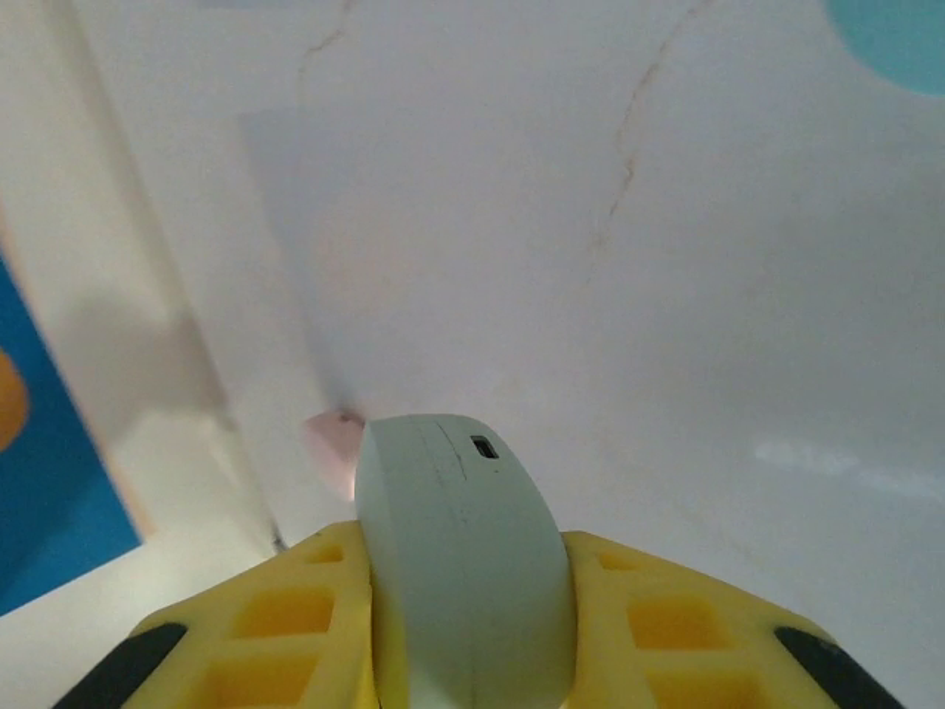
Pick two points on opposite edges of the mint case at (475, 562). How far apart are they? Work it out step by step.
Real size ≈ 2.6 cm
Edges: (372, 575), (566, 551)
Size in the image = √((566 − 372)² + (575 − 551)²) = 195 px
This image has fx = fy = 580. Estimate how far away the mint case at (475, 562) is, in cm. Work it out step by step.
Depth = focal length × real size ÷ size in the image = 580 × 2.6 ÷ 195 = 7.7 cm
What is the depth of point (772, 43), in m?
0.097
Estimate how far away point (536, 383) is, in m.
0.183
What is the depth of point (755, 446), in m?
0.129
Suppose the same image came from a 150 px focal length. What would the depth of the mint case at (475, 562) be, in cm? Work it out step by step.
Depth = focal length × real size ÷ size in the image = 150 × 2.6 ÷ 195 = 2.0 cm
